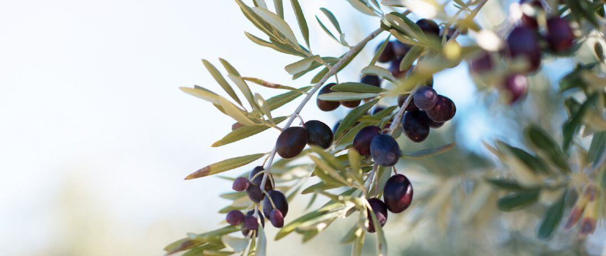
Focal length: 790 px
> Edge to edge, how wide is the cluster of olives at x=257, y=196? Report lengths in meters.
0.036 metres
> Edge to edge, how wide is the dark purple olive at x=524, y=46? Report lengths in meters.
0.014 metres
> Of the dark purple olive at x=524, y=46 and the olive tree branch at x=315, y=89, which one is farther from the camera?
The olive tree branch
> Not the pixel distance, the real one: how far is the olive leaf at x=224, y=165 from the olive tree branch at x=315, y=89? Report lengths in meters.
0.073 metres
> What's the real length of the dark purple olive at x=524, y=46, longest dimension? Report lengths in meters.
0.020 metres
